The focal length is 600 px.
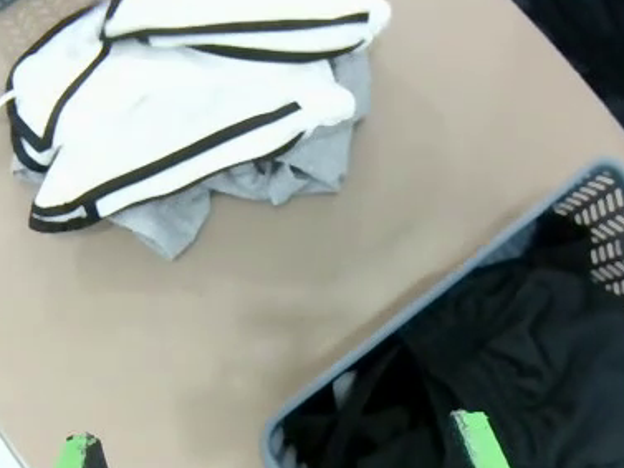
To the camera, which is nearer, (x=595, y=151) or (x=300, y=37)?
(x=300, y=37)

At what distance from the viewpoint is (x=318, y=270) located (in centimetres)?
47.1

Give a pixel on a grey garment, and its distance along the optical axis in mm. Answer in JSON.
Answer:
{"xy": [181, 214], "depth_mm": 452}

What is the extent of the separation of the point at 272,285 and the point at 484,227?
0.592 feet

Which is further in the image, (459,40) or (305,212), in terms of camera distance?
(459,40)

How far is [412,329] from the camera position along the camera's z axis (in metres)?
0.382

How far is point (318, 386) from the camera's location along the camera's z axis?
13.05 inches

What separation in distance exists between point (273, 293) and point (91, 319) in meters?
0.147

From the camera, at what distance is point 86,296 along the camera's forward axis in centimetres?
45.6

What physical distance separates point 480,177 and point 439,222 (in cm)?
5.5

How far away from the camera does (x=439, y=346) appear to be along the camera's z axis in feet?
1.220

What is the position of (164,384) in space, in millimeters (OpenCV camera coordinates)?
(-114, 115, 446)

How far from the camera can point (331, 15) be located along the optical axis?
0.423 meters

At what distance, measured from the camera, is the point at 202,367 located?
450mm

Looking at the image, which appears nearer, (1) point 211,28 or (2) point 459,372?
(2) point 459,372

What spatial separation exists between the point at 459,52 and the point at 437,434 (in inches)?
13.25

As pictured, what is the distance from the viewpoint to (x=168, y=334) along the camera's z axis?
1.489 feet

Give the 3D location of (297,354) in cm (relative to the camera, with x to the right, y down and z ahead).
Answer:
(-1.1, 9.3, 45.7)
